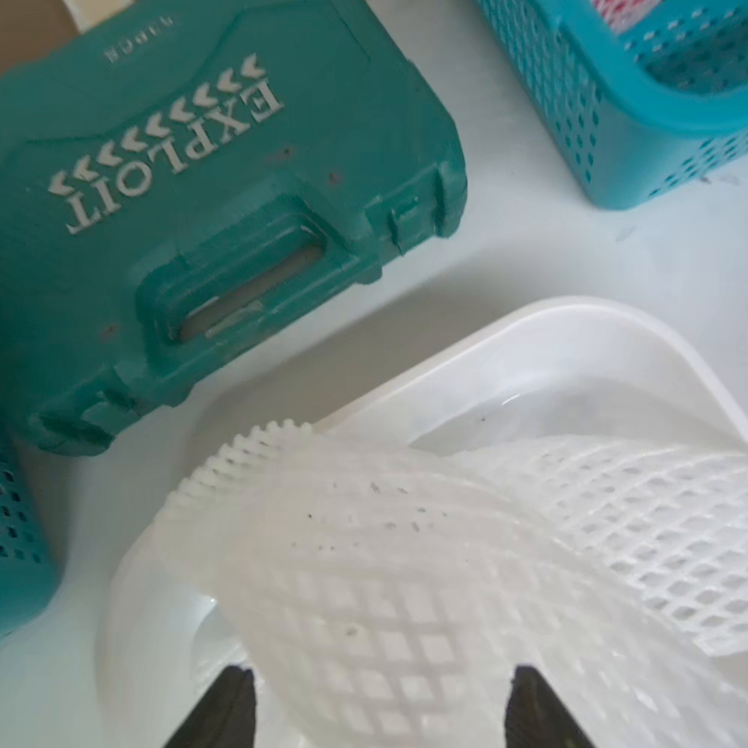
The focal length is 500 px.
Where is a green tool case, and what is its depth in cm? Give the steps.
Pixel: (172, 183)
Endpoints: (83, 35), (269, 334)
Size in the image = √((269 − 83)² + (334 − 35)²) = 352 px
Real size ≈ 18.1 cm
Distance = focal length × real size ÷ size in the image = 500 × 18.1 ÷ 352 = 25.7 cm
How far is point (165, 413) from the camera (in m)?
0.268
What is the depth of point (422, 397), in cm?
20.9
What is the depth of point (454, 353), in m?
0.193
